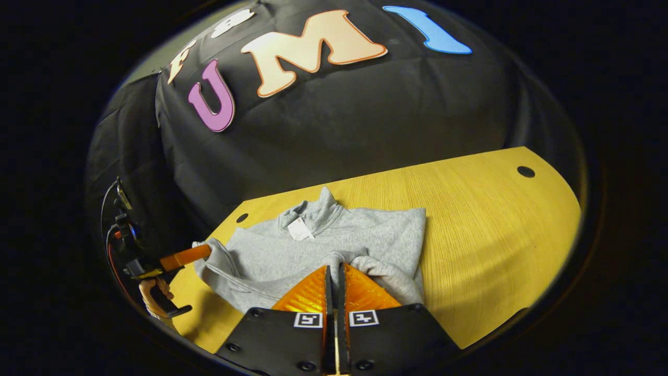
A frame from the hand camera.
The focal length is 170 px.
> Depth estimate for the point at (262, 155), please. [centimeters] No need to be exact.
Depth: 51 centimeters.
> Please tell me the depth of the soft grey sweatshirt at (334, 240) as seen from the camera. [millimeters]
270 millimeters, roughly.
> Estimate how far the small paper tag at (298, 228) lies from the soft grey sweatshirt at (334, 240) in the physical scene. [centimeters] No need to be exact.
Roughly 10 centimeters in a straight line.
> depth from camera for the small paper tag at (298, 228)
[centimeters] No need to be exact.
That's 34 centimeters.
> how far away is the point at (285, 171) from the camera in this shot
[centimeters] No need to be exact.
The point at (285, 171) sits about 53 centimeters away.
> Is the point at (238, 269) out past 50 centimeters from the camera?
No
